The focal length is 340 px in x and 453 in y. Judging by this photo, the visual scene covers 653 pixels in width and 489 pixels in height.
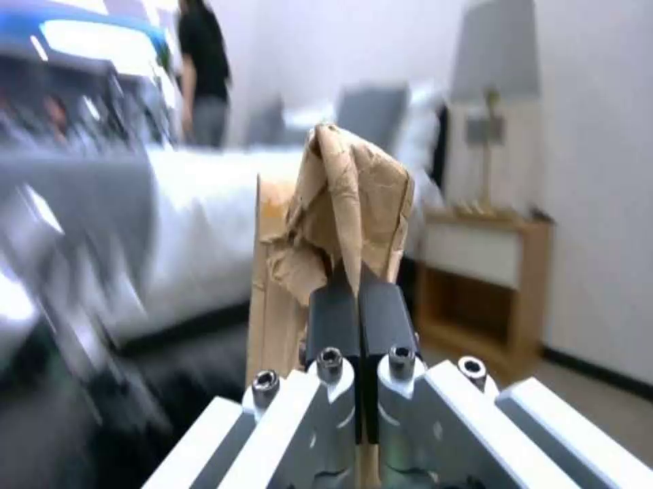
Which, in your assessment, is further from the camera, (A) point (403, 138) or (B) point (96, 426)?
(A) point (403, 138)

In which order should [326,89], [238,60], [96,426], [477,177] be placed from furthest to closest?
1. [238,60]
2. [326,89]
3. [477,177]
4. [96,426]

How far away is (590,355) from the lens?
125.9 cm

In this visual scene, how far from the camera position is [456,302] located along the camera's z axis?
1.605 metres

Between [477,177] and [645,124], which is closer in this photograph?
[645,124]

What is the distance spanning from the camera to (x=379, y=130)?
59.58 inches

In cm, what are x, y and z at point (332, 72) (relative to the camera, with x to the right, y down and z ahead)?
(4.8, -83.5, 220.7)

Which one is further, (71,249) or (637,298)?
(637,298)

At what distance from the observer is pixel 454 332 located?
1394 mm

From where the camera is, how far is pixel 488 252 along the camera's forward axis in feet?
3.931

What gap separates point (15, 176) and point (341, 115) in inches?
51.76

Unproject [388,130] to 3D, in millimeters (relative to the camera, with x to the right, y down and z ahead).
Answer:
(287, -377, 1526)

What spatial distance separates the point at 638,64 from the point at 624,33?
9.4 centimetres

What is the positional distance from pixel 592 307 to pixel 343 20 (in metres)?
1.742

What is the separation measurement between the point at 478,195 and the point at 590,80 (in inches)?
20.11

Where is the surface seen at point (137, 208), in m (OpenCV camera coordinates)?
(-0.396, -0.050, 0.700)

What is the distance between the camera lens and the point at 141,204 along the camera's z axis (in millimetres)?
706

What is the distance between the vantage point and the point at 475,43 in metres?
1.199

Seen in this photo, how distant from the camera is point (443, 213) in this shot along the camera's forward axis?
1.328m

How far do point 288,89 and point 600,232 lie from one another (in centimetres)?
208.2

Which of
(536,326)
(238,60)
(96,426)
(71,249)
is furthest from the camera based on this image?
(238,60)

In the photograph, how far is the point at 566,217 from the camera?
129.4 cm

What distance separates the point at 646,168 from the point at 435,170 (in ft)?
2.482
